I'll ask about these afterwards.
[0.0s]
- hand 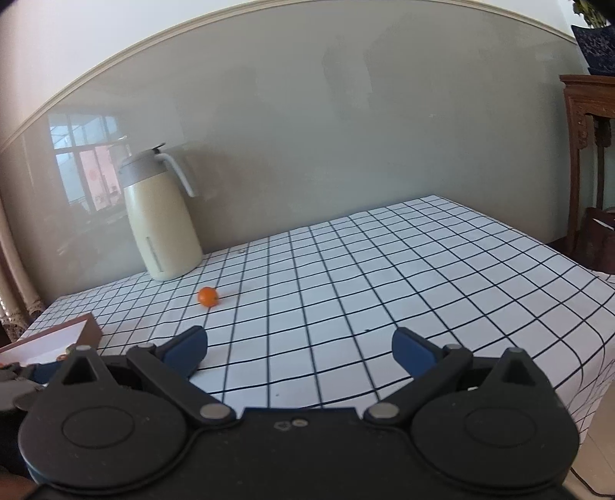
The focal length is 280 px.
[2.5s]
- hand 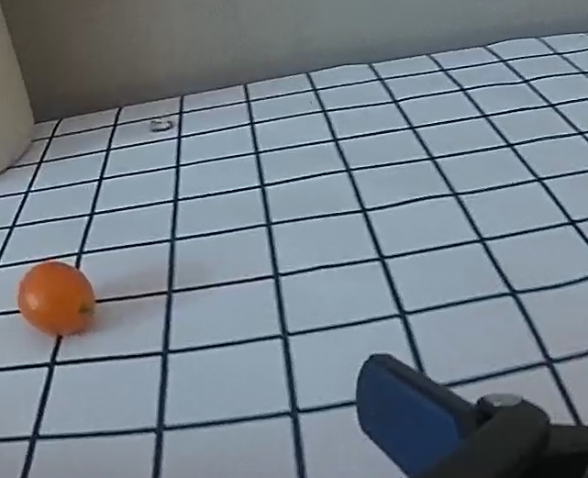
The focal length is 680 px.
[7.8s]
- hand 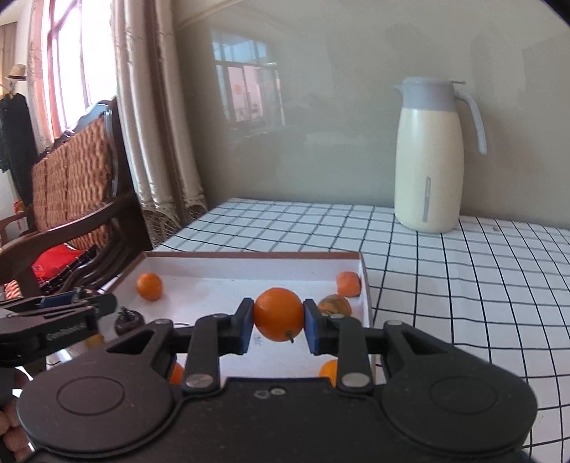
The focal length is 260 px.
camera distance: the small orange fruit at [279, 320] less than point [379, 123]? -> Yes.
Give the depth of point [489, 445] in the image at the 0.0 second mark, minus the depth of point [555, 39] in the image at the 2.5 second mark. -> -45 cm.
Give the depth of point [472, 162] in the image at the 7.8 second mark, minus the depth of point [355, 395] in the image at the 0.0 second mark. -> 20 cm.
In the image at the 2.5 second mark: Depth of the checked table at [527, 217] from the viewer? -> 31 cm.
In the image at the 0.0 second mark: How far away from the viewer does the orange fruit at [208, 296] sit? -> 41 cm.
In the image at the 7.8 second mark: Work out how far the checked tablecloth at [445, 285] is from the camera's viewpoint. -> 30 cm.
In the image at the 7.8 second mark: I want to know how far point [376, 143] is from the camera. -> 50 cm.
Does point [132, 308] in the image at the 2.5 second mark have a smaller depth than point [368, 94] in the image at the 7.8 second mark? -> Yes.
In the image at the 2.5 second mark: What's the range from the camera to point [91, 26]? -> 47 cm.
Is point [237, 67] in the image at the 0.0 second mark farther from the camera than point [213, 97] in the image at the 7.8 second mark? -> No.
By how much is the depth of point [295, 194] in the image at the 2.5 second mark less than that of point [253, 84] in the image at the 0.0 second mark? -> 18 cm.
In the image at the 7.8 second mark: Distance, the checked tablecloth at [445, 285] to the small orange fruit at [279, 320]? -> 28 cm.
